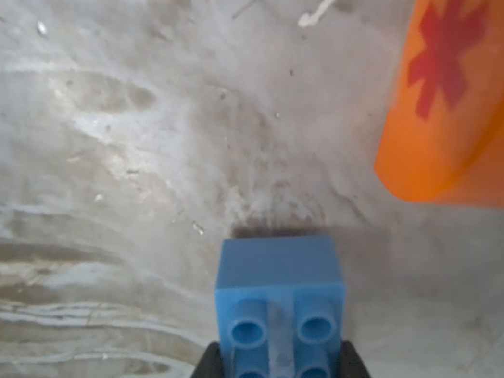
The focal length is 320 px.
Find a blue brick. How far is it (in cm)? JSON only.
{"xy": [281, 290], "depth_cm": 7.8}
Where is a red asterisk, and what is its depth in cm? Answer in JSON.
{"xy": [450, 34], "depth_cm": 5.9}
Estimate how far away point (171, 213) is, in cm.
9.3
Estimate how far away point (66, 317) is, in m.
0.107
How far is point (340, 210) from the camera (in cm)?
9.7
